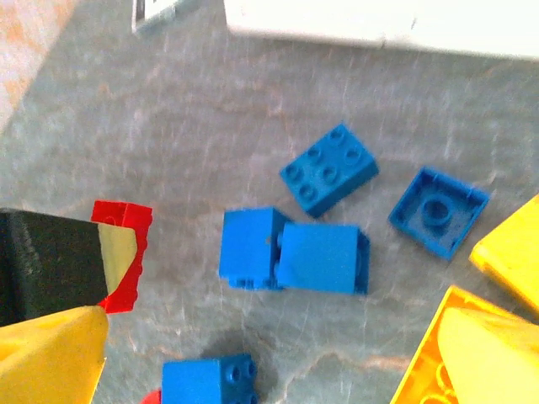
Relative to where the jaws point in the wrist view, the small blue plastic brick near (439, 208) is 0.1 cm up.
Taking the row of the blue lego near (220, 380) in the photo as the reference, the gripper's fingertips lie above it.
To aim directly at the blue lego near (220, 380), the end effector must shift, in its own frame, down.
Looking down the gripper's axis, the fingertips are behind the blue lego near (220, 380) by 3.7 cm.
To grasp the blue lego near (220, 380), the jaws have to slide left.
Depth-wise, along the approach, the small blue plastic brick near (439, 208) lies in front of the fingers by 6.8 cm.
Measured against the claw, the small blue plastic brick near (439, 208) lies right.
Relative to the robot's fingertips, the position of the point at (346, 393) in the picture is lower.
